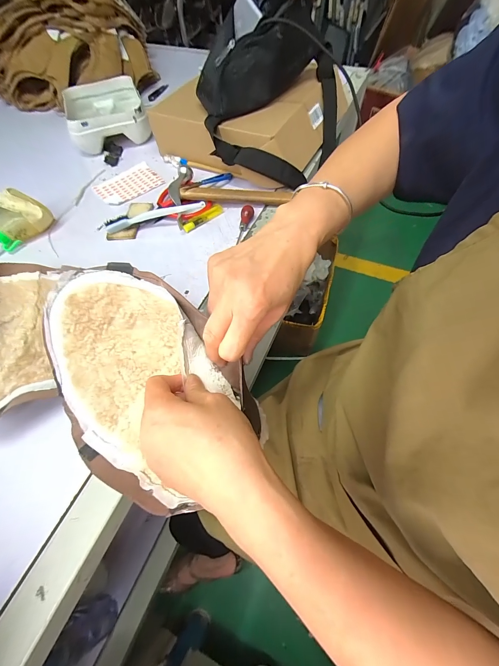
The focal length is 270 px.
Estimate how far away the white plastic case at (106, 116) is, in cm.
60.5
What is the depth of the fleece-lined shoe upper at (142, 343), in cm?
29.0
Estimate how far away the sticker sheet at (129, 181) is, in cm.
53.4
